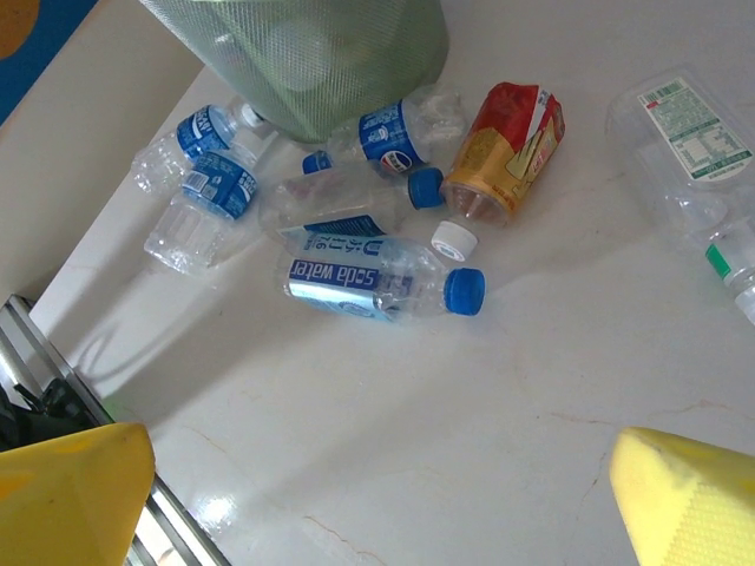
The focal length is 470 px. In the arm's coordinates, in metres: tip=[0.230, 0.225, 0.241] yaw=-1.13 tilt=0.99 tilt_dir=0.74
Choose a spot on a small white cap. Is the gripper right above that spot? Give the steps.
Small white cap: pixel (454, 239)
Spot straight below the gripper: (534, 489)
Gap right in the image ~ -0.028 m
Gap up in the image ~ 0.161 m
Image right, in the arm's axes = (cos(yaw), sin(yaw)) = (cos(-1.13), sin(-1.13)) = (0.427, -0.904)
Image up, in the arm's axes = (-sin(yaw), cos(yaw)) = (0.904, 0.427)
Move = gap right * image right + gap up * image up = -0.028 * (0.427, -0.904) + 0.161 * (0.904, 0.427) = (0.134, 0.094) m
New position = tip + move = (0.230, 0.225) + (0.134, 0.094) = (0.364, 0.319) m
Length of the move = sqrt(0.134**2 + 0.094**2) = 0.164 m
Lined up (within 0.02 m)? 0.164 >= 0.02, so no
